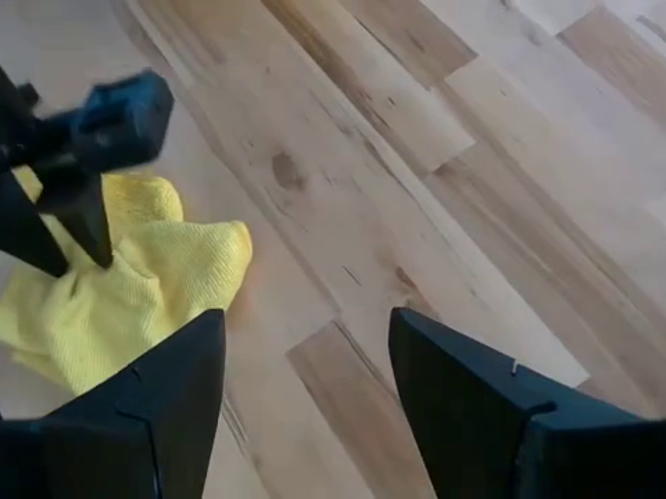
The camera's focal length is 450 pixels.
To be level with the yellow towel near (x=82, y=320), the gripper must still advance 15 cm.
The side of the gripper that the yellow towel near (x=82, y=320) is on is the left.
